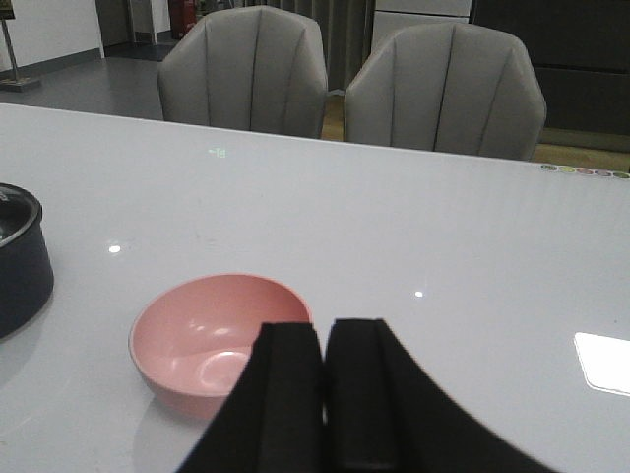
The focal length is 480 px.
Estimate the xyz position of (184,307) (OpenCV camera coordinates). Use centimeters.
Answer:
(-10.7, 7.0, 40.9)

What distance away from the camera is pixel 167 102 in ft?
4.454

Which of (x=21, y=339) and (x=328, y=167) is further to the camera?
(x=328, y=167)

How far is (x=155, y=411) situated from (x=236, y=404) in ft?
1.053

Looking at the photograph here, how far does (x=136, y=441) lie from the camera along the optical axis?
0.343 meters

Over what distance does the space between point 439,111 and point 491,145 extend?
0.537 ft

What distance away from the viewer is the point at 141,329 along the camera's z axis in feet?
1.231

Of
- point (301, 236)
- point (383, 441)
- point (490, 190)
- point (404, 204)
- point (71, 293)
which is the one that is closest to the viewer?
point (383, 441)

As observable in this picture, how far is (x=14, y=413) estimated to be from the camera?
0.359 m

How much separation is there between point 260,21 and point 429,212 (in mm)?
949

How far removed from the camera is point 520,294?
1.676 feet

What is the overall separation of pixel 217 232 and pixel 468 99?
0.873 m

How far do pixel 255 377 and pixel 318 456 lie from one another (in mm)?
21

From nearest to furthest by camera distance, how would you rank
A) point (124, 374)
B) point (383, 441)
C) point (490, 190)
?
point (383, 441)
point (124, 374)
point (490, 190)

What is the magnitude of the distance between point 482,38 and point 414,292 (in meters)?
0.930

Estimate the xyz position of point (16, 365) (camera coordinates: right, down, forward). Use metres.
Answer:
(-0.242, 0.114, 0.399)

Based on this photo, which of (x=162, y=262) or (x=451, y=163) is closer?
(x=162, y=262)

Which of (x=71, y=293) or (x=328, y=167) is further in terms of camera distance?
(x=328, y=167)

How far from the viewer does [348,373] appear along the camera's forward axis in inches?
3.71

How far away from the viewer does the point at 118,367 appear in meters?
0.401

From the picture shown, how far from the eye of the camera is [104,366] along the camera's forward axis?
15.83 inches

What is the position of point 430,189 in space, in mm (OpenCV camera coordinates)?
(178, -53, 727)

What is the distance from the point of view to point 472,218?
65.4cm
